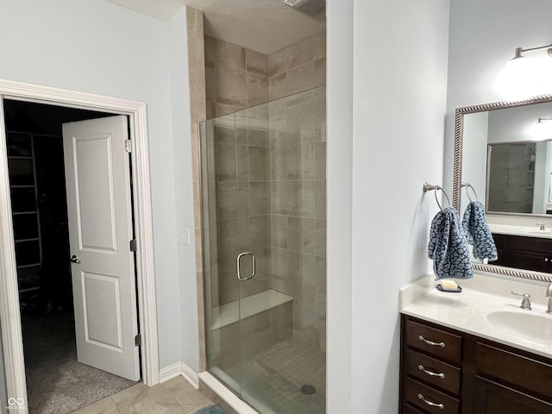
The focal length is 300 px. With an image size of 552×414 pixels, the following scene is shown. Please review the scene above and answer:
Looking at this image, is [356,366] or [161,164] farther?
[161,164]

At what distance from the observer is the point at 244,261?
2234 mm

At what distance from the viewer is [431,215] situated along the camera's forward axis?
75.7 inches

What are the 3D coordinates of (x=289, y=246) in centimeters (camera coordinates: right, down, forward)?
(9, 27, 202)

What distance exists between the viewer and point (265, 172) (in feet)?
7.13

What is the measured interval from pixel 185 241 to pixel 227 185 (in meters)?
0.54

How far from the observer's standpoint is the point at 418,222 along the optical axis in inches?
70.7

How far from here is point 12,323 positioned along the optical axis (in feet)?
5.77

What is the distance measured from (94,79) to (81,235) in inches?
48.7

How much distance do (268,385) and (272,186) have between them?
1335 millimetres

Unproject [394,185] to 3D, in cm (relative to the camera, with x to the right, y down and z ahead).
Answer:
(62, -11, 156)

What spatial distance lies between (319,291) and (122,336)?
67.8 inches

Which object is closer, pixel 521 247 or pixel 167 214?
pixel 521 247

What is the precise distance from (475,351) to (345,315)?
0.65m

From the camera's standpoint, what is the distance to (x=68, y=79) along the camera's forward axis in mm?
1887

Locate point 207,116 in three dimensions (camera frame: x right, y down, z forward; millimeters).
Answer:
(-586, -778, 2547)

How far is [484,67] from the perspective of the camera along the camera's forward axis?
1.79 m

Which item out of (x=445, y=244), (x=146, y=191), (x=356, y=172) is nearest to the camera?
(x=356, y=172)

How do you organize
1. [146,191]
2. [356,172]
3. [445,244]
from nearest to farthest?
[356,172] → [445,244] → [146,191]

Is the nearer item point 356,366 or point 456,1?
point 356,366

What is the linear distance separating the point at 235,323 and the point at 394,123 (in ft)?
5.66

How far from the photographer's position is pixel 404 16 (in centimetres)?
155

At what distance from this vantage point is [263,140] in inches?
84.7
